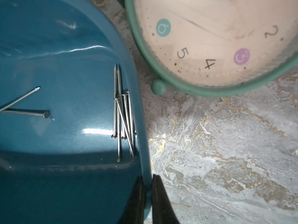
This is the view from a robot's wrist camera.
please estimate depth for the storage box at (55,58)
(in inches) The depth is 5.2 inches.
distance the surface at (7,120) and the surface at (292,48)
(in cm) roughly 28.8 centimetres
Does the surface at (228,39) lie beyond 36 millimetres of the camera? Yes
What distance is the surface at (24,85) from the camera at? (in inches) It's roughly 5.7 inches from the lens.
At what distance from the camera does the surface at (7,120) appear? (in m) Looks like 0.160 metres.
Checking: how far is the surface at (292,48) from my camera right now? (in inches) Around 3.2 inches.
